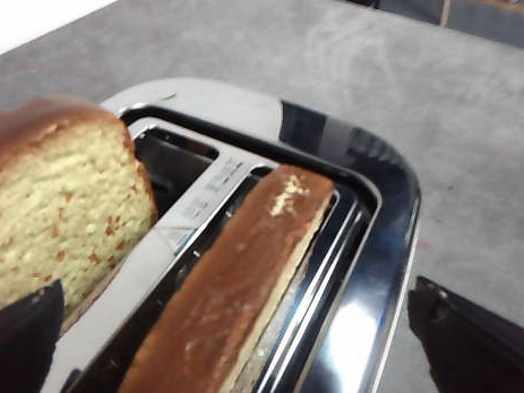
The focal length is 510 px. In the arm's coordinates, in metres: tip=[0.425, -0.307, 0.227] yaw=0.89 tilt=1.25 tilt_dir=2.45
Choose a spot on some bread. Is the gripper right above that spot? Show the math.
Bread: at (189, 361)
Spot straight below the gripper: (239, 296)
Error right in the image ≈ -0.011 m
Error up in the image ≈ -0.027 m
Image right, in the arm's axes = (cos(yaw), sin(yaw)) = (cos(0.89), sin(0.89)) = (0.629, 0.777)
Image up, in the arm's axes = (-sin(yaw), cos(yaw)) = (-0.777, 0.629)
Move = error right × image right + error up × image up = -0.011 × (0.629, 0.777) + (-0.027) × (-0.777, 0.629) = (0.014, -0.026) m
New position = tip + move = (0.425, -0.307) + (0.014, -0.026) = (0.439, -0.333) m
Distance to move = √(0.014² + (-0.026)²) = 0.030 m
Lined up (within 0.02 m)? 0.030 ≥ 0.02, so no
